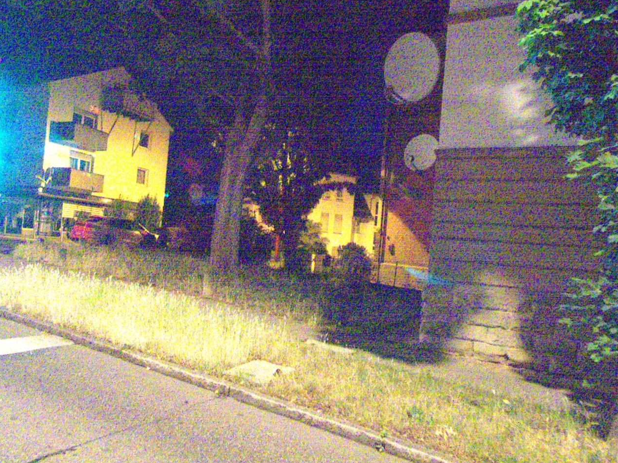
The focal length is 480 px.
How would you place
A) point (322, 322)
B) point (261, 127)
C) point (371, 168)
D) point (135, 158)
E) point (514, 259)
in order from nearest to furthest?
point (514, 259) < point (322, 322) < point (261, 127) < point (135, 158) < point (371, 168)

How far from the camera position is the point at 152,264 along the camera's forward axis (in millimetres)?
12765

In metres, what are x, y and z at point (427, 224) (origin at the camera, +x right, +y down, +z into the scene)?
(4.81, -0.25, 20.51)

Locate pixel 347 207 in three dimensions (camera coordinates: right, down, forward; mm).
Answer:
(3246, -2003, 43036)

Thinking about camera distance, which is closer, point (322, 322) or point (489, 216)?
point (489, 216)

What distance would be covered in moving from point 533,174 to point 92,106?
99.3 ft

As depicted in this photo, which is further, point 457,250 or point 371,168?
point 371,168

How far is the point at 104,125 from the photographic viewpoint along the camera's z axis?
3165cm

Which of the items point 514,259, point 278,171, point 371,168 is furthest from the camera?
point 371,168

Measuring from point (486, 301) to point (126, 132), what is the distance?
31.6 m

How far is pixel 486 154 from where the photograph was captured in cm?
730

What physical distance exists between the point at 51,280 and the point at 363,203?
39.0m

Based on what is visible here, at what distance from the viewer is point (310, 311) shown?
9453 mm

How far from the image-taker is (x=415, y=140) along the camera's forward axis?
28.0ft

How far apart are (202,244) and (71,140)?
14.0 metres

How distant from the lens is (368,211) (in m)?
44.6

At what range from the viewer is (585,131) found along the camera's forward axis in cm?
473

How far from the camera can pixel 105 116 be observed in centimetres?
3167

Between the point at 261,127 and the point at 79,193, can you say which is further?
the point at 79,193

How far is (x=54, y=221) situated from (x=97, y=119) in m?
7.18

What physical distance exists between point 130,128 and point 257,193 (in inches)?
624

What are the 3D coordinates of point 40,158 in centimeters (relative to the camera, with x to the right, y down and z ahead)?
(-1622, -425, 2780)

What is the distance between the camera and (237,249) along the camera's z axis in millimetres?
12019
